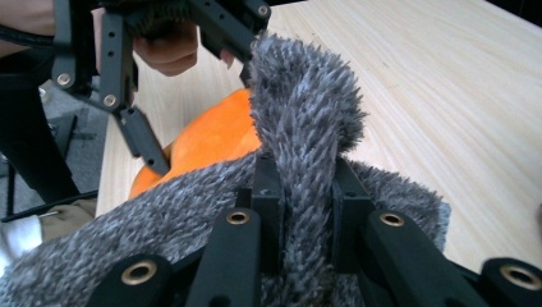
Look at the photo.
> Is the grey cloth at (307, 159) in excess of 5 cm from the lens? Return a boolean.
True
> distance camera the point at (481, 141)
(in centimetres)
26.9 cm.
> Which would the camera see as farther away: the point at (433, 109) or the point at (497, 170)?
The point at (433, 109).
